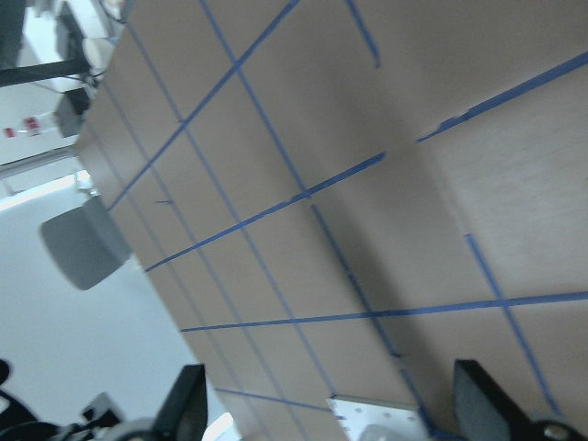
Q1. How far off is the spot at (261, 237) from whoever took this picture? Answer in cm.
A1. 83.1 cm

Q2. How far off is the spot at (197, 245) from whoever took this picture? Answer in cm.
A2. 102.2 cm

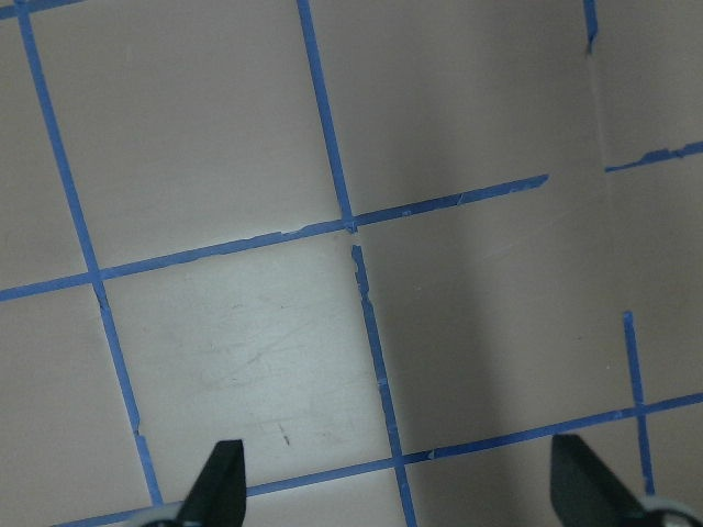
Q3. How far off is the spot at (390, 56) from whoever took this picture? Answer in cm.
A3. 44.6 cm

Q4. How far off is the spot at (606, 126) from whoever took this picture? Answer in cm.
A4. 45.9 cm

